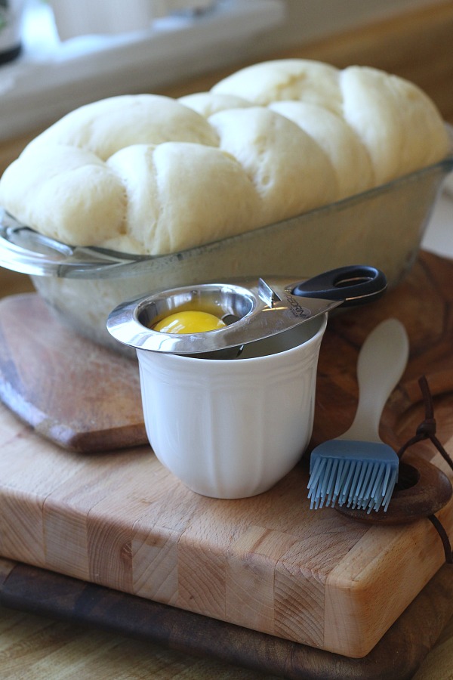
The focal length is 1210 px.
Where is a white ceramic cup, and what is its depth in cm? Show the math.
Location: (233, 412)
Edge pixels: (153, 449), (315, 373)
Size in pixels = sqrt((315 - 153)**2 + (449 - 373)**2) = 179 px
Real size ~ 7.9 cm
Depth = focal length * real size / size in pixels = 1210 * 7.9 / 179 = 53.4 cm
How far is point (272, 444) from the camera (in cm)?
54.2
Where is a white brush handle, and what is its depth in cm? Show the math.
Location: (377, 376)
Edge pixels: (359, 440), (394, 319)
Size in pixels = sqrt((394 - 359)**2 + (440 - 319)**2) = 126 px
Real size ~ 6.7 cm
Depth = focal length * real size / size in pixels = 1210 * 6.7 / 126 = 64.3 cm
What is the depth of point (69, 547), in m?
0.56
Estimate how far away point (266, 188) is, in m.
0.63
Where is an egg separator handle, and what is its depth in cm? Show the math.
Location: (345, 285)
Edge pixels: (292, 289), (386, 282)
Size in pixels = sqrt((386 - 292)**2 + (289 - 282)**2) = 94 px
Real size ~ 4.3 cm
Depth = focal length * real size / size in pixels = 1210 * 4.3 / 94 = 55.4 cm
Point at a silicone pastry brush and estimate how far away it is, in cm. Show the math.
Location: (362, 443)
Edge pixels: (343, 505), (395, 319)
Size in pixels = sqrt((395 - 343)**2 + (505 - 319)**2) = 193 px
Real size ~ 8.8 cm
Depth = focal length * real size / size in pixels = 1210 * 8.8 / 193 = 55.2 cm
